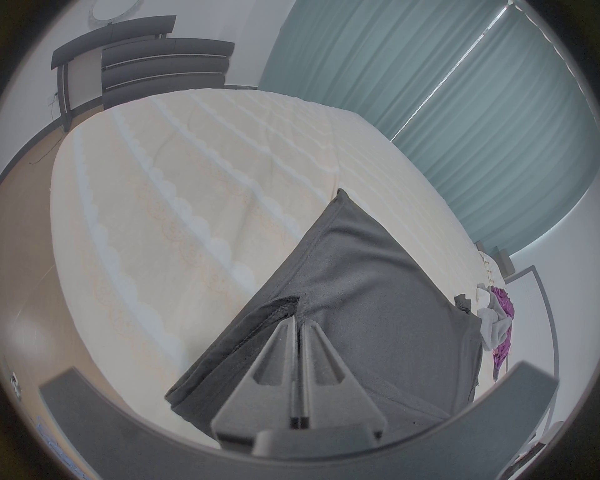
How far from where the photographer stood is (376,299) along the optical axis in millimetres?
167

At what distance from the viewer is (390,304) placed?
0.173 metres

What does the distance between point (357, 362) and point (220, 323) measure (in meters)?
0.120

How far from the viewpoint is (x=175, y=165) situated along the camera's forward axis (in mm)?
146

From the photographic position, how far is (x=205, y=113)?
21.8cm

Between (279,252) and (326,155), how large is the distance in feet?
0.808

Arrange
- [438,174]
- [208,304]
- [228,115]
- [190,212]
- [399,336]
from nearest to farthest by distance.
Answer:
[208,304] → [190,212] → [399,336] → [228,115] → [438,174]

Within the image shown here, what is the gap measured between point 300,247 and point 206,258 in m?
0.086

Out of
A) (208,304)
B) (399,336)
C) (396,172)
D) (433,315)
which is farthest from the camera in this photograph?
(396,172)

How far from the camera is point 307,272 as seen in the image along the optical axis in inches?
5.86

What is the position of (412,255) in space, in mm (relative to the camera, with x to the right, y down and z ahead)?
(214, 29, 268)

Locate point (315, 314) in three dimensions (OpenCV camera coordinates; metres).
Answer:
(0.013, 0.063, 0.128)

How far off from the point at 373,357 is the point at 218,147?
0.310 metres

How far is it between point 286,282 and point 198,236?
85mm

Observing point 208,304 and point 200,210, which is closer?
point 208,304

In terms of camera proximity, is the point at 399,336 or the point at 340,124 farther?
the point at 340,124

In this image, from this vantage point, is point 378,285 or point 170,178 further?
point 378,285

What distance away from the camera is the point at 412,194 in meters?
0.460

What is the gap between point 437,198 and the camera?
0.750 m

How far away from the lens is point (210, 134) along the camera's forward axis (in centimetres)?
19.7

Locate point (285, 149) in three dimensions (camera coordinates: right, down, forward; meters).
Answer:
(-0.024, -0.155, 0.253)

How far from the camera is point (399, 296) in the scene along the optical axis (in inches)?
7.42

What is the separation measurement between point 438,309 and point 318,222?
280 millimetres
